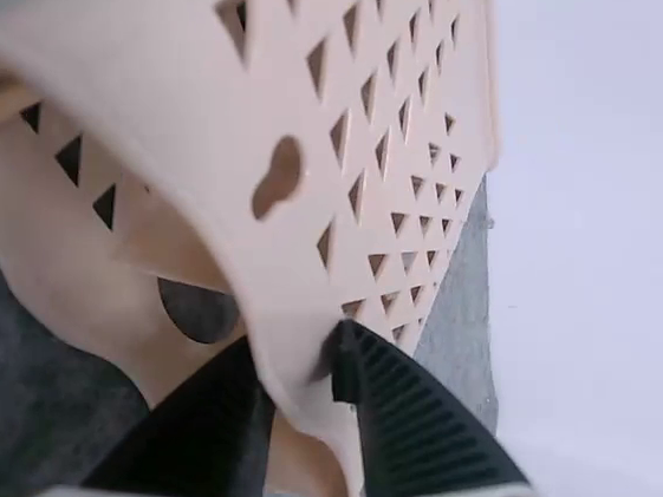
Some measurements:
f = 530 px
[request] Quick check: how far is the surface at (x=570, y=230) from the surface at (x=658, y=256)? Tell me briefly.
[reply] They're about 7.0 centimeters apart.
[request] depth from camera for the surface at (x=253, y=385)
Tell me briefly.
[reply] 10.9 centimeters from the camera.
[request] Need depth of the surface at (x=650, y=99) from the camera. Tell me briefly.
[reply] Estimated at 36.7 centimeters.
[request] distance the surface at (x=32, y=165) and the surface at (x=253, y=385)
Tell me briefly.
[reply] That's roughly 7.3 centimeters.
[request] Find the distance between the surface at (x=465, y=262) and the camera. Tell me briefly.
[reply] Roughly 44.1 centimeters.
